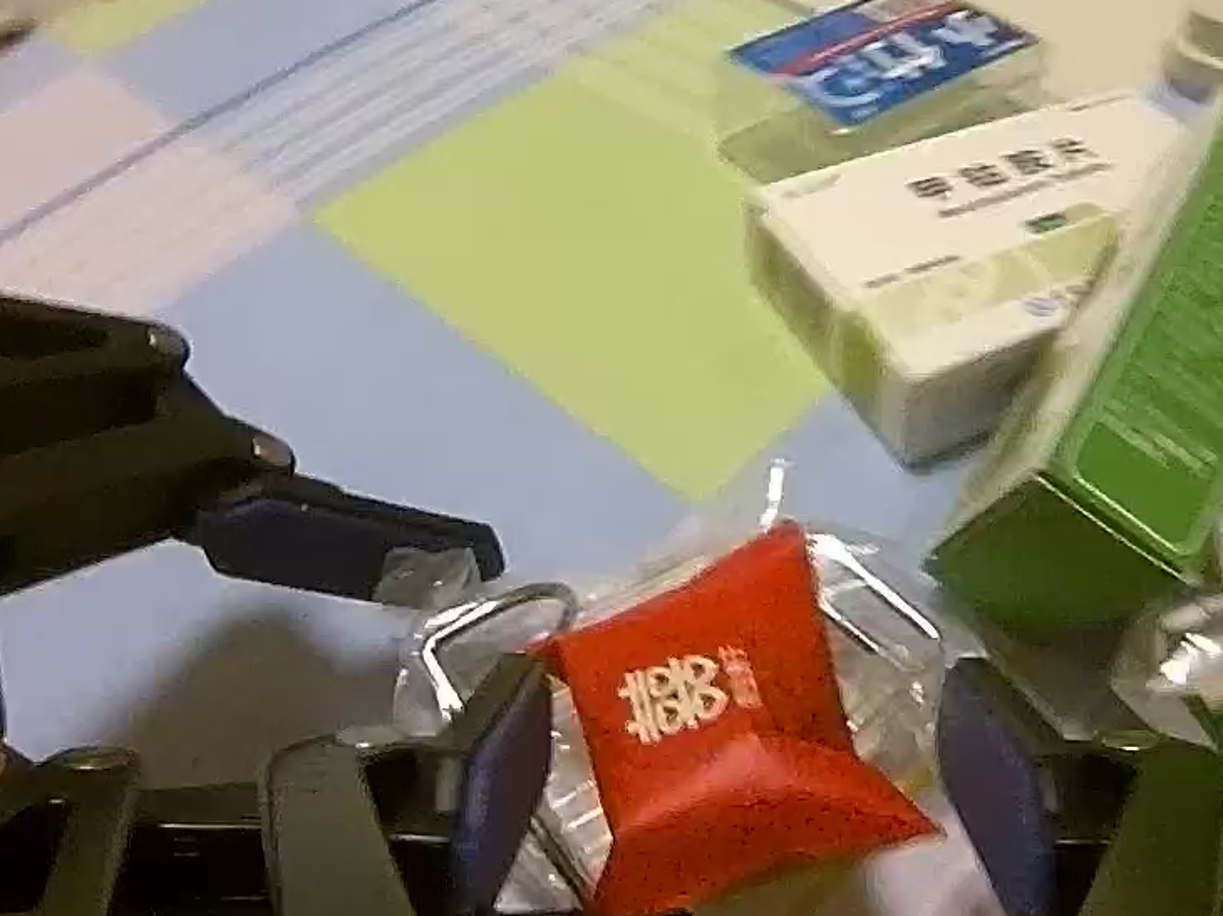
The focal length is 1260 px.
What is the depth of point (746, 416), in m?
0.27
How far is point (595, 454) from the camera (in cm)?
26.3
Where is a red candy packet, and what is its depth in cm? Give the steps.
Pixel: (729, 735)
Edges: (645, 596), (768, 880)
Span in the image = √((768 - 645)² + (880 - 596)²) = 309 px
Real span ≈ 3.5 cm
Distance = focal length × real span / span in the image = 1260 × 3.5 / 309 = 14.3 cm
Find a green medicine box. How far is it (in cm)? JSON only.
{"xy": [1181, 367], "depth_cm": 19.1}
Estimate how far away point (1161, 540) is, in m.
0.18
